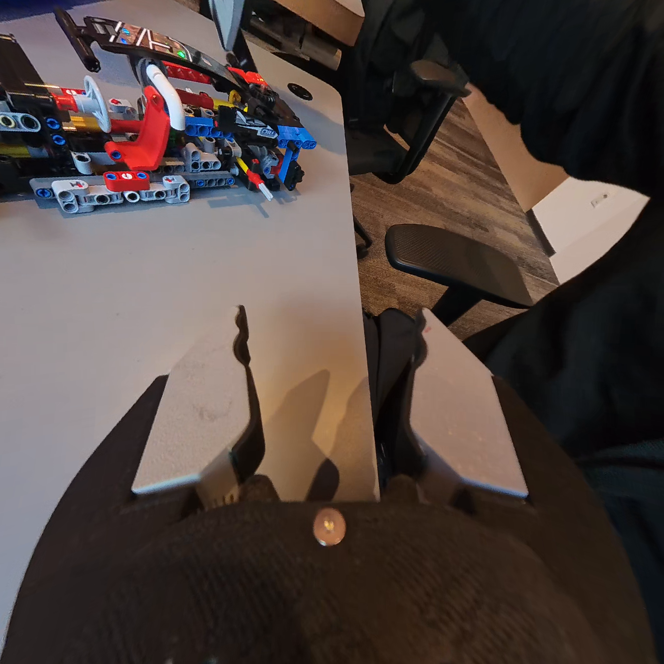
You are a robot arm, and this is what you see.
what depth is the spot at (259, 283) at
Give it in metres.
0.196 metres

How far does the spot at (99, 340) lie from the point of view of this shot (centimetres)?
14.0 centimetres

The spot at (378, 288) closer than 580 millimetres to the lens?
no

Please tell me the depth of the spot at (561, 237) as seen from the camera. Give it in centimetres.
230.5 centimetres

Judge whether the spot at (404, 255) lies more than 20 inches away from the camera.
no

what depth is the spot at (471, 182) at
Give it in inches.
98.4 inches

